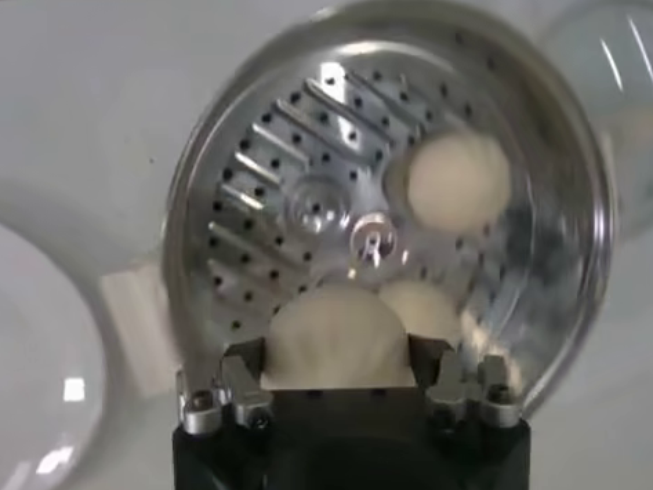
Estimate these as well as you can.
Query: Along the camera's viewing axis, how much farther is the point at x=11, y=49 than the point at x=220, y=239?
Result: 7.8 cm.
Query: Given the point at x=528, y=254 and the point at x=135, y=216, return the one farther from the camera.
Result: The point at x=135, y=216.
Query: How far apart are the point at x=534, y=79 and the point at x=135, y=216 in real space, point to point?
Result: 36.4 cm.
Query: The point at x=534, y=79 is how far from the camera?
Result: 29.2 cm.
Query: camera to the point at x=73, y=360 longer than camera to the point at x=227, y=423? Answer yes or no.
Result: Yes.
